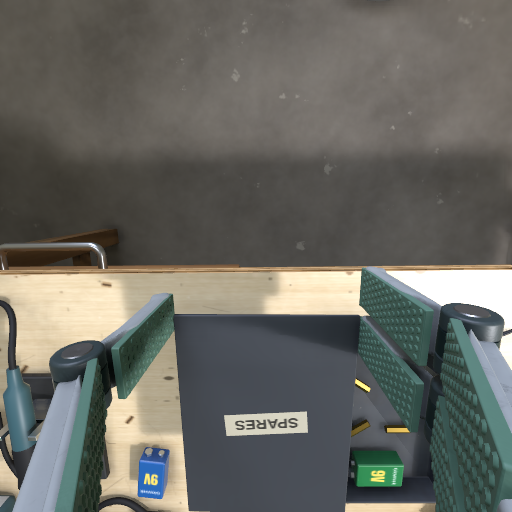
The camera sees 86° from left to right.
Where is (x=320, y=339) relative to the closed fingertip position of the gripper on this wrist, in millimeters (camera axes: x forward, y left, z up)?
(12, -37, -16)

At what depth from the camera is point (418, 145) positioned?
0.935 metres

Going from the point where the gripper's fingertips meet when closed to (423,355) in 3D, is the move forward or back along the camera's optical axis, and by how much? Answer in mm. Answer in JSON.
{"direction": "back", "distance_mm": 56}

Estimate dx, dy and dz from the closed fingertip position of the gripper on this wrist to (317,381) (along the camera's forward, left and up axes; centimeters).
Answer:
(1.9, -3.7, -4.8)

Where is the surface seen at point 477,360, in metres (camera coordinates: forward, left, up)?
(0.077, -0.063, -0.030)

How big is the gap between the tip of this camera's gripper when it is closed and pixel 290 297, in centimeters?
8.2

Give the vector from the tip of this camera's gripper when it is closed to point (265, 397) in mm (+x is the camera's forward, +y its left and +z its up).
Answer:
(23, 0, -61)

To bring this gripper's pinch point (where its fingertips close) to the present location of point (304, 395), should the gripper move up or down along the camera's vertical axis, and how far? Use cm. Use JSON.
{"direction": "down", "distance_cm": 5.9}

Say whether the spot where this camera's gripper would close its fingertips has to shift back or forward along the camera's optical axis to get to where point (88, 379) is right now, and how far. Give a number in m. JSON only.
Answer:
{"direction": "back", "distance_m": 0.074}

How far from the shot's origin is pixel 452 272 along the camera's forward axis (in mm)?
243

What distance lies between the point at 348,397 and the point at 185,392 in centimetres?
11.6

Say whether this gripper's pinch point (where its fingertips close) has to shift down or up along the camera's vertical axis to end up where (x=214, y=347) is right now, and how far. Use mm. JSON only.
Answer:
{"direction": "down", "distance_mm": 23}

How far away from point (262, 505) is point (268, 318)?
6.29 inches

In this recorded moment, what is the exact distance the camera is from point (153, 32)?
0.876 meters

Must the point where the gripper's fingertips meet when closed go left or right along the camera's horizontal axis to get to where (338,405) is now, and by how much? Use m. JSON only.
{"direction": "right", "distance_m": 0.052}

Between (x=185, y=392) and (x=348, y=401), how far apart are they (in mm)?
116

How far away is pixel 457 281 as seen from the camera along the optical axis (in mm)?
245

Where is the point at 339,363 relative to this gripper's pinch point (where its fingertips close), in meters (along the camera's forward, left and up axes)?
(0.016, -0.051, -0.034)

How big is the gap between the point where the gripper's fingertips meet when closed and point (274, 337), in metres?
0.021

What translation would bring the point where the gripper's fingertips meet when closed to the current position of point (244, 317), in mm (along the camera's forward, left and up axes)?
(10, 14, -1)
